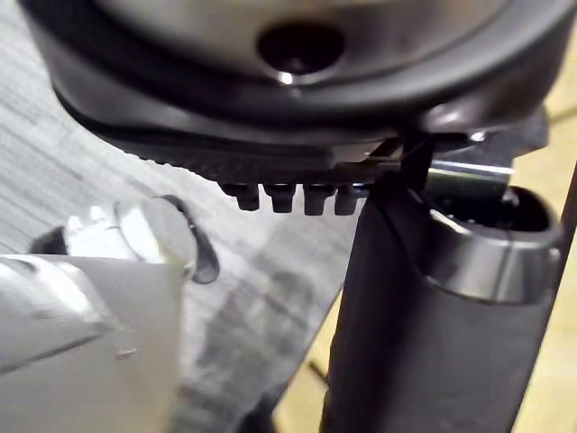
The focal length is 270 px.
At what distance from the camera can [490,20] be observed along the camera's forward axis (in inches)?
1.42

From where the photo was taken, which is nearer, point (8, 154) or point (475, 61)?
point (475, 61)

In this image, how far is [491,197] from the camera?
0.056 metres

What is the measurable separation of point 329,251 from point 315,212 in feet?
1.767

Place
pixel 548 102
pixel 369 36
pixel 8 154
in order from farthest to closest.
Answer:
pixel 8 154 → pixel 548 102 → pixel 369 36

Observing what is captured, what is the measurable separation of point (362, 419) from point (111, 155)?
601 mm

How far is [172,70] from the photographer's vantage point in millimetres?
43

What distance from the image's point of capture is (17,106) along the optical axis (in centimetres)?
46.2

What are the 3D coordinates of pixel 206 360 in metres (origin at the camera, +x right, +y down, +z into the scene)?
(-0.202, 0.279, 0.577)

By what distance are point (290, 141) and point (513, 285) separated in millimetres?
47

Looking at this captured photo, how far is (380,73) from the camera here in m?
0.042

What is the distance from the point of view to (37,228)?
0.471 metres

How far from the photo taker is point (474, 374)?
2.05 inches

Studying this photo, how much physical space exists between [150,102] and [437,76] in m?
0.047

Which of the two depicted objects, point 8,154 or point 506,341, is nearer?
point 506,341

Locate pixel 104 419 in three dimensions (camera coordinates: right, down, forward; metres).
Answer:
(-0.105, 0.100, 0.141)

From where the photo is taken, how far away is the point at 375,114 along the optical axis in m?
0.046

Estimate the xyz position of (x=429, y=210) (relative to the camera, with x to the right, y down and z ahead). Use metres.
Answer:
(0.023, -0.004, 0.049)

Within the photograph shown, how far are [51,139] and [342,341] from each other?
25.22 inches

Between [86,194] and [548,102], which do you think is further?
[86,194]

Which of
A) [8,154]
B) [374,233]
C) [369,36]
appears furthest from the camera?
[8,154]

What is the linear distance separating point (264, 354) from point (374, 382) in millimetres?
611

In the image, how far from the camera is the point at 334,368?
0.078 metres
